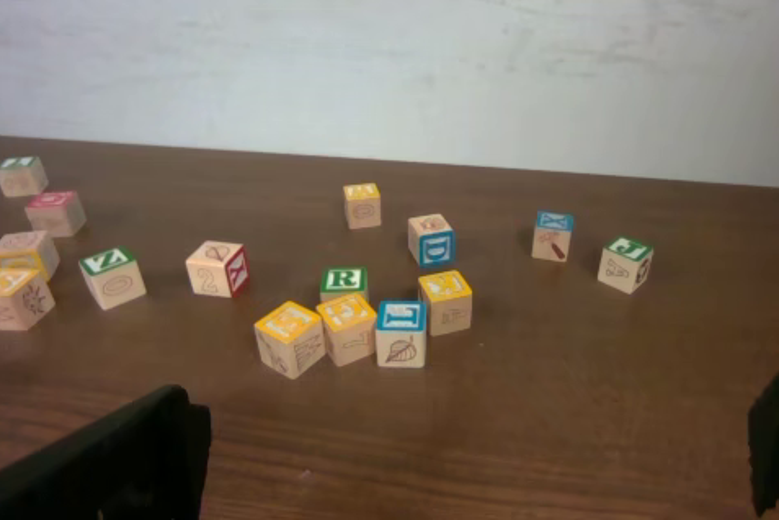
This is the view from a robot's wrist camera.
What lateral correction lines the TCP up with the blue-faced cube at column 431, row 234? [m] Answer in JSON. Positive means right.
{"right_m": -0.021}
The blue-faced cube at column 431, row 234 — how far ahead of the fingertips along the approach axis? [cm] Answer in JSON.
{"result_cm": 32.2}
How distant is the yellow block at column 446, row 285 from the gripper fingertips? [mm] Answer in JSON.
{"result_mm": 274}
